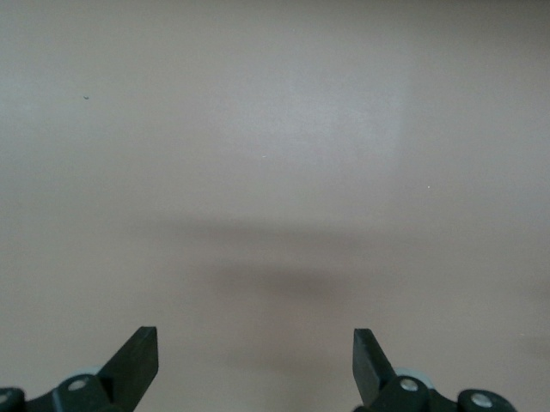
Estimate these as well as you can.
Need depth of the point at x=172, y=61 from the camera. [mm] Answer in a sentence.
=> It's 532 millimetres away.
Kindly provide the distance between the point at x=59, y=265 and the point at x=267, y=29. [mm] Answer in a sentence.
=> That's roughly 544 millimetres.
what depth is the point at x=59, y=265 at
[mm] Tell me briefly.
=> 597 millimetres from the camera.
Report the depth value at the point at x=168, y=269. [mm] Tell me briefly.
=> Around 587 millimetres.
